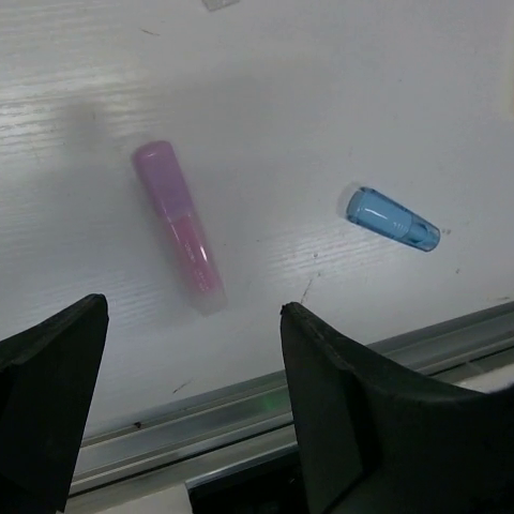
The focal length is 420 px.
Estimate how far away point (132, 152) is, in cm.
25.2
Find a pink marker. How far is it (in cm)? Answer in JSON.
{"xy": [155, 161], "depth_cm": 24.5}
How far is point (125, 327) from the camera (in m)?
0.284
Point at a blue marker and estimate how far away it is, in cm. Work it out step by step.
Location: (376, 213)
Edge pixels: (386, 236), (402, 206)
Span in pixels = √((402 − 386)² + (236 − 206)²) = 34 px
Physical span ≈ 2.4 cm
Distance = focal length × physical span ÷ span in pixels = 420 × 2.4 ÷ 34 = 29.6 cm
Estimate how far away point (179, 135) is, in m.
0.256
